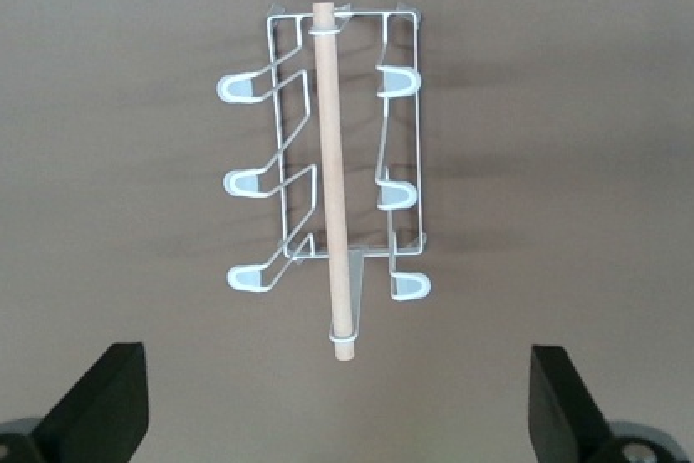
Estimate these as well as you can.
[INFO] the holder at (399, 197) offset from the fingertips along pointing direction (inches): 11.4
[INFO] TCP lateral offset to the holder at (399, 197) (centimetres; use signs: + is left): -2.4
